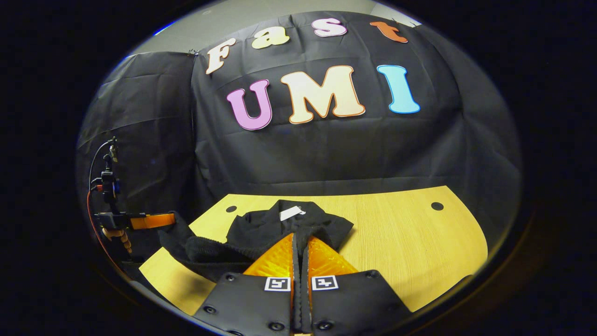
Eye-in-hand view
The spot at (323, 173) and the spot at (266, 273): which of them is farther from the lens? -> the spot at (323, 173)
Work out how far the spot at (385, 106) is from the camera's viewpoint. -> roughly 53.9 cm
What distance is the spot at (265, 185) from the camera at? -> roughly 94.2 cm
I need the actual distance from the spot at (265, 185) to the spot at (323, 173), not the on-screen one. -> roughly 37.2 cm
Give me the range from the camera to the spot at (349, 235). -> roughly 38.8 cm
